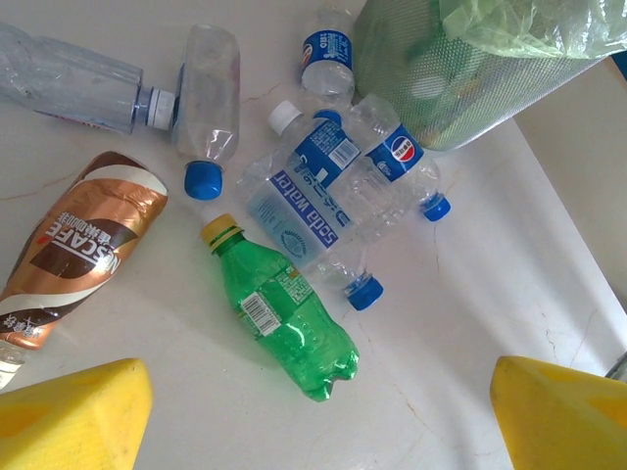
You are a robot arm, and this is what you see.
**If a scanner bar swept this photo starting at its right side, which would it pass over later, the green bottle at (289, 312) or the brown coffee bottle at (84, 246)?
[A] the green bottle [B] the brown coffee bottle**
[B]

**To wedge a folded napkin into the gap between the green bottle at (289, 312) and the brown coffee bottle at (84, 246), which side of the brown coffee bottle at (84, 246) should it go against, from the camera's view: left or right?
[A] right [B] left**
[A]

